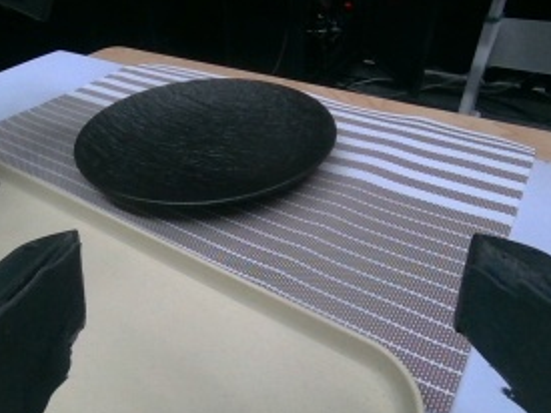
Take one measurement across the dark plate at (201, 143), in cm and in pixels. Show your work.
Actual span ≈ 20.2 cm
Edge pixels: (74, 154), (336, 131)
Span in pixels = sqrt((336 - 74)^2 + (154 - 131)^2) = 263 px
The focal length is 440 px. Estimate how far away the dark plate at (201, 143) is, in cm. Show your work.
Depth = focal length * actual span / span in pixels = 440 * 20.2 / 263 = 33.8 cm
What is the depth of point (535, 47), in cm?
135.3
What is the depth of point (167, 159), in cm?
34.8
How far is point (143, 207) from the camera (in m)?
0.311
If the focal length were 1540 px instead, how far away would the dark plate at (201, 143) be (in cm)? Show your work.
Depth = focal length * actual span / span in pixels = 1540 * 20.2 / 263 = 118.3 cm
